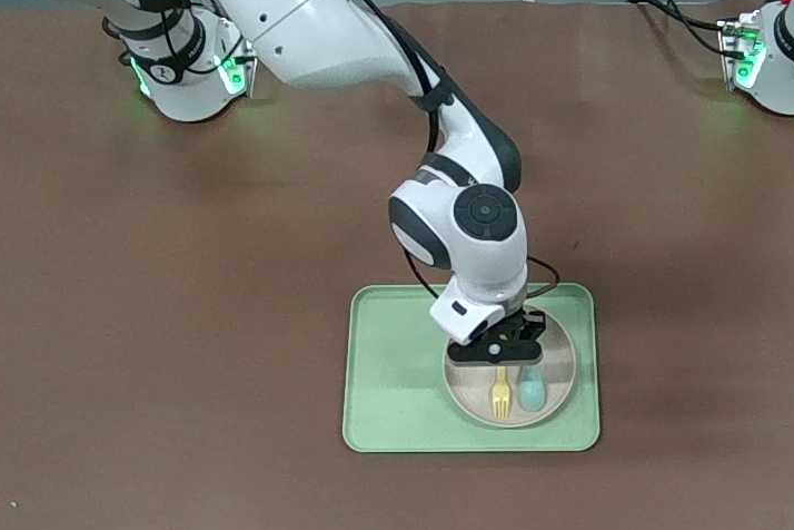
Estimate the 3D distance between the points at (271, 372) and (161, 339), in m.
0.189
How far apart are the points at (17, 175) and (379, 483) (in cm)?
84.7
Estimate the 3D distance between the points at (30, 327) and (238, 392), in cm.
36.3
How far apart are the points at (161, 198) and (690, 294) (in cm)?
89.8
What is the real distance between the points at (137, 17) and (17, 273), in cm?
46.4
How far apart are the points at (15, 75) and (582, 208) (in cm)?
106.7
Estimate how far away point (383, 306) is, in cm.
116.6
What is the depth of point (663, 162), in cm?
125.6
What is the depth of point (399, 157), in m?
1.273
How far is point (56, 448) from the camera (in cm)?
109.8
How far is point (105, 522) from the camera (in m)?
1.058
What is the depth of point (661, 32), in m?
1.359
